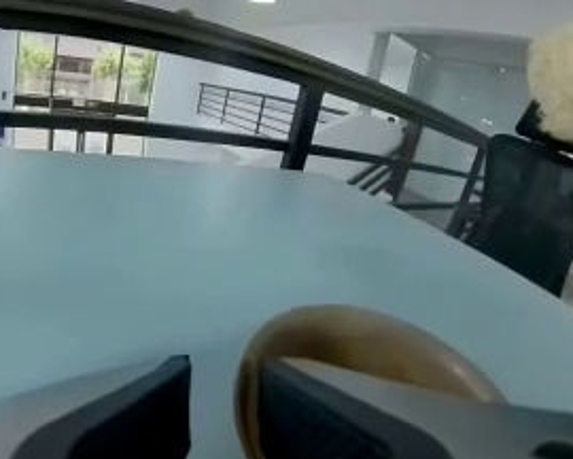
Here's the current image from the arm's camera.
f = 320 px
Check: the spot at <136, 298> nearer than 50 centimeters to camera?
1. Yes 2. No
1

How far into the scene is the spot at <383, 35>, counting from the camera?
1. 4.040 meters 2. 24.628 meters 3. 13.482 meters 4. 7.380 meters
1

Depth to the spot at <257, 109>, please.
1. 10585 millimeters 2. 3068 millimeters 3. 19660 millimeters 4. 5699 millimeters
4

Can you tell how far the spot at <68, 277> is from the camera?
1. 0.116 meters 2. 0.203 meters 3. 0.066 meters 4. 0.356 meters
2

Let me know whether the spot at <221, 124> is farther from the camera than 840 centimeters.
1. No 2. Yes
1

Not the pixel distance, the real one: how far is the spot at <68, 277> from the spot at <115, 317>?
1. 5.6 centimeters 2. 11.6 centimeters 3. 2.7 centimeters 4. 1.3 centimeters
1

